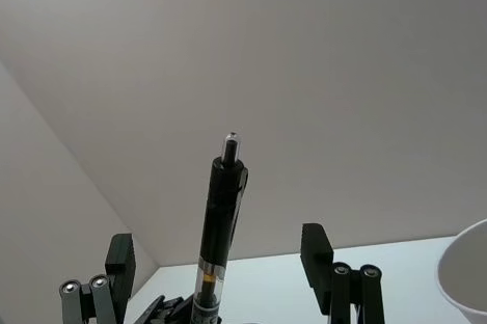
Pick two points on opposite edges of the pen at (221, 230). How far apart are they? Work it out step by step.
True size ≈ 1.1 cm
Opposite edges: (203, 228), (233, 232)
Apparent size = √((233 − 203)² + (232 − 228)²) = 30 px
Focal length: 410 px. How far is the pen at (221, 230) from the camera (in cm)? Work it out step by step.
Distance = focal length × true size / apparent size = 410 × 1.1 / 30 = 15.0 cm
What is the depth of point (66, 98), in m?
0.749
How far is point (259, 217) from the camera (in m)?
0.633
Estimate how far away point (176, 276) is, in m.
0.777
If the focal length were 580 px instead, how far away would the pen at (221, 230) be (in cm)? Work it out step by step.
Distance = focal length × true size / apparent size = 580 × 1.1 / 30 = 21.3 cm
